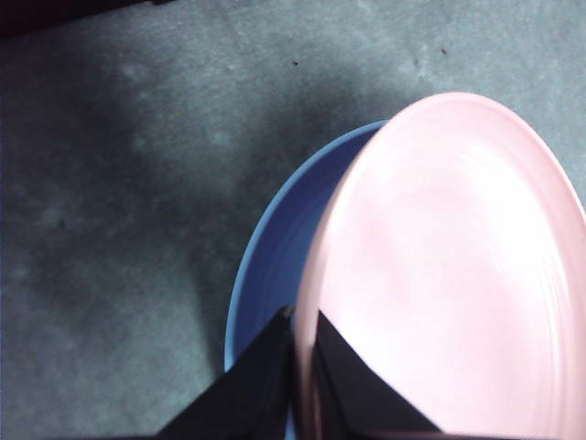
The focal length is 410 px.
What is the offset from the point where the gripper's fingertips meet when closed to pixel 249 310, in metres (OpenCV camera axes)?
(-0.020, 0.005, 0.036)

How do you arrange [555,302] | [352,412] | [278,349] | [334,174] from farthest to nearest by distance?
1. [555,302]
2. [334,174]
3. [278,349]
4. [352,412]

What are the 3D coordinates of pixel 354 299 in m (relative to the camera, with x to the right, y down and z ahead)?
(0.019, 0.027, 0.143)

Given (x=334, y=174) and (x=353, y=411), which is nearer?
(x=353, y=411)

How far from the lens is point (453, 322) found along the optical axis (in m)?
0.19

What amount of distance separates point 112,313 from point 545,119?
0.28 meters

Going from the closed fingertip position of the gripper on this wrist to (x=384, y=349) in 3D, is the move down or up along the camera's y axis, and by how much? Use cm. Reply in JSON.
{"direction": "down", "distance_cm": 1.8}

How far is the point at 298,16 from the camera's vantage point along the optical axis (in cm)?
21.3

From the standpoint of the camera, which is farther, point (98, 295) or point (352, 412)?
point (98, 295)

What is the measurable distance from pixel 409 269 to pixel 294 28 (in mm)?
133

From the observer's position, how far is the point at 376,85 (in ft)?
0.74

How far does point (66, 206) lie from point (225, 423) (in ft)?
0.42

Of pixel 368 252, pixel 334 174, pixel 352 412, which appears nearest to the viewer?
pixel 352 412

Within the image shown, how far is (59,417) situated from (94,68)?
13.7 cm

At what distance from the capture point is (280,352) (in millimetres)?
95

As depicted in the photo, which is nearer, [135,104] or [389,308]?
[389,308]

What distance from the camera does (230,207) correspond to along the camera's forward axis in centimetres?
18.6

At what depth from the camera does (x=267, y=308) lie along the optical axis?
0.536 ft

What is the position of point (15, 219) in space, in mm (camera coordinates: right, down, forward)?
(-106, 0, 156)

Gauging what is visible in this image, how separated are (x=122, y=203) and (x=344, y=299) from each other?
0.10 meters

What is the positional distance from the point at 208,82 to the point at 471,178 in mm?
130

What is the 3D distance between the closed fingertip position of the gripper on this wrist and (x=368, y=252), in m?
0.04

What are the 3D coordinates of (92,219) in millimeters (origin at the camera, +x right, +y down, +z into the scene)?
(-82, 0, 165)

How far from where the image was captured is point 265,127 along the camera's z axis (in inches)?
7.78

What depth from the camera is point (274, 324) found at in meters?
0.11

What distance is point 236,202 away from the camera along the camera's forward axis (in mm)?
187

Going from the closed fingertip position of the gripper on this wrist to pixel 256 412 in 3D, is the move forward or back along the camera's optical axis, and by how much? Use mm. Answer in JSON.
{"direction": "back", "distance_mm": 49}
